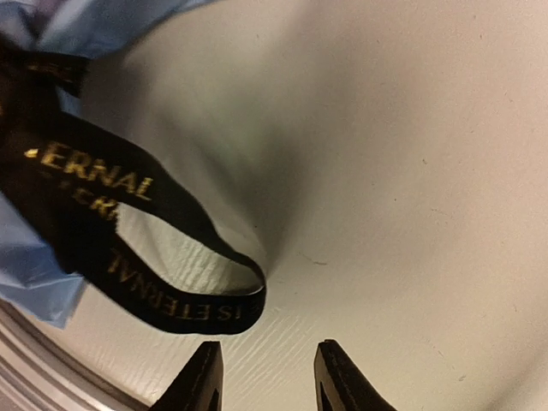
the spot at (151, 148) distance from viewpoint: 132 mm
the spot at (460, 209) distance from viewpoint: 138 mm
the spot at (268, 223) distance from viewpoint: 138 mm
the spot at (421, 129) distance from viewpoint: 131 mm
the spot at (448, 25) distance from viewpoint: 122 mm
the spot at (178, 117) distance from viewpoint: 130 mm
the spot at (193, 296) observed depth: 136 mm
